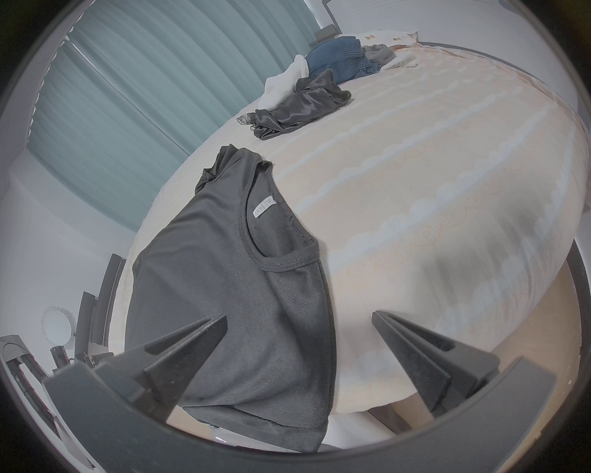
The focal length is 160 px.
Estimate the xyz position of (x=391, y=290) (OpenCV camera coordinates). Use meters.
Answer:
(0.063, 0.035, 0.093)

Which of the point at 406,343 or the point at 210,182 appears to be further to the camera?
the point at 210,182

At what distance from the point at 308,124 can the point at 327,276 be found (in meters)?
0.28

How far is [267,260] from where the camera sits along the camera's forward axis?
15.0cm

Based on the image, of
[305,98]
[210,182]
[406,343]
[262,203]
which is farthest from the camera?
[210,182]

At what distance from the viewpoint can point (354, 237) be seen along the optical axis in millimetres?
123

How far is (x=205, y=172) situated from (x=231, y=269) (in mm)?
302

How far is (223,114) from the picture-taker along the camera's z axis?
3.814ft

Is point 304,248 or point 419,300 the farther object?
point 304,248

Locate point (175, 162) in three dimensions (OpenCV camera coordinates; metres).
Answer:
(-1.263, -0.790, 1.351)

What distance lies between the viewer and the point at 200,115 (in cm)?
110.1

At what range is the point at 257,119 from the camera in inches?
11.84

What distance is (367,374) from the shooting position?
0.08 m

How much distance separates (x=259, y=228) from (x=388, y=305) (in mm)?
149

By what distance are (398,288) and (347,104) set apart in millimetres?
318

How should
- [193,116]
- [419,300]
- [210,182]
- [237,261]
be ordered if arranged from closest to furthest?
[419,300] < [237,261] < [210,182] < [193,116]

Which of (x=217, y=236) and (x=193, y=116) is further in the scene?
(x=193, y=116)

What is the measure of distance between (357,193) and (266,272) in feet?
0.37

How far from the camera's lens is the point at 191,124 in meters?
1.14

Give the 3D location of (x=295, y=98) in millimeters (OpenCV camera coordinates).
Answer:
(2, -269, 252)

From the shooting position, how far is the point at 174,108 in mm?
969

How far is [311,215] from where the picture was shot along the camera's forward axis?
0.513 ft

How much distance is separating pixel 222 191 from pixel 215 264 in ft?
0.50
